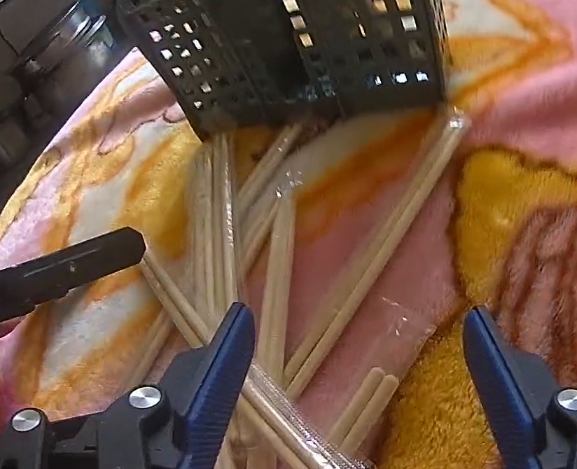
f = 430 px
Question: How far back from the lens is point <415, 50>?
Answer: Point <415, 50> has a depth from the camera of 7.5 in.

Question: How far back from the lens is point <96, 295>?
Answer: Point <96, 295> has a depth from the camera of 9.5 in.

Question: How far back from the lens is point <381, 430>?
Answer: Point <381, 430> has a depth from the camera of 5.3 in.

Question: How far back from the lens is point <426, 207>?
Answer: Point <426, 207> has a depth from the camera of 7.2 in.

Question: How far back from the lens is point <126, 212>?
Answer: Point <126, 212> has a depth from the camera of 11.1 in.

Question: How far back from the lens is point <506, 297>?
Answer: Point <506, 297> has a depth from the camera of 5.6 in.

